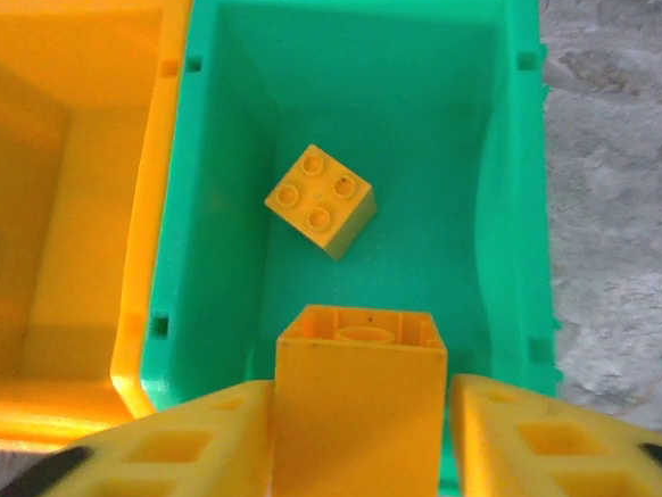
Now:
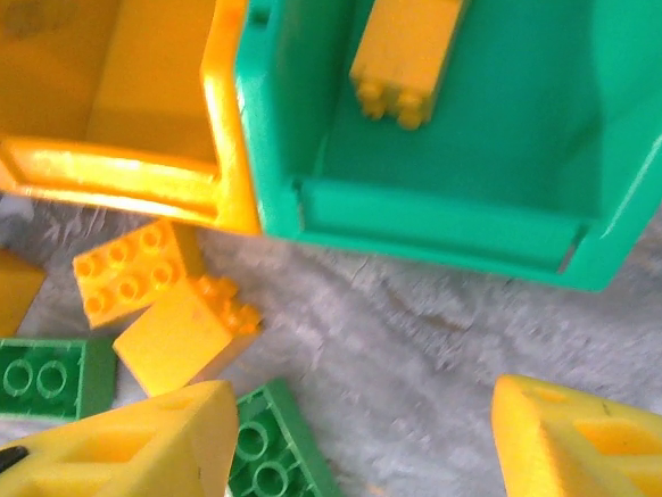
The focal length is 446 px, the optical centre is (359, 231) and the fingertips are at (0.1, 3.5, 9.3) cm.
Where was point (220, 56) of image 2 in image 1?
[126, 361]
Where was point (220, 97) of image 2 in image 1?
[131, 394]
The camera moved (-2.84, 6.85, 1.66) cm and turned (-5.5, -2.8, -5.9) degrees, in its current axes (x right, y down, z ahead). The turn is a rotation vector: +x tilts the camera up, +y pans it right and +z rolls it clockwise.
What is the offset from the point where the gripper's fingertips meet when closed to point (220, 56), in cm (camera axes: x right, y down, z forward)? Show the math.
Match in image 1: (126, 361)
Lens distortion: small
Without the rotation = (126, 361) rotated by (5.5, 2.8, 5.9) degrees = (148, 291)
Shift in y = 291 - 56 = 235 px
Pixels from centre = 291 - 231 = 60 px
Depth = (focal length * move down - pixels from centre * move ahead) / shift = (446 * 6.85 - 60 * 1.66) / 235 = (3055.1 - 99.6) / 235 = 2955.5 / 235 = 12.6 cm
Right of the camera = (x - centre x) * depth / focal length = (220 - 359) * 12.6 / 446 = -3.9 cm
Down from the camera = (y - centre y) * depth / focal length = (56 - 231) * 12.6 / 446 = -4.9 cm
Offset = (right, down, depth) - fingertips = (-3.9, -4.9, 12.6) - (0.1, 3.5, 9.3) = (-4.0, -8.4, 3.3) cm
Would the fingertips close on that exact spot? no
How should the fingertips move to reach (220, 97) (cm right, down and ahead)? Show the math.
Match in image 1: (131, 394)
Lens distortion: small
Without the rotation = (131, 394) rotated by (5.5, 2.8, 5.9) degrees = (151, 322)
Shift in y = 322 - 97 = 225 px
Pixels from centre = 322 - 231 = 91 px
Depth = (focal length * move down - pixels from centre * move ahead) / shift = (446 * 6.85 - 91 * 1.66) / 225 = (3055.1 - 151.06) / 225 = 2904.04 / 225 = 12.9 cm
Right of the camera = (x - centre x) * depth / focal length = (220 - 359) * 12.9 / 446 = -4.0 cm
Down from the camera = (y - centre y) * depth / focal length = (97 - 231) * 12.9 / 446 = -3.9 cm
Offset = (right, down, depth) - fingertips = (-4.0, -3.9, 12.9) - (0.1, 3.5, 9.3) = (-4.1, -7.4, 3.6) cm
Would the fingertips close on that exact spot? no
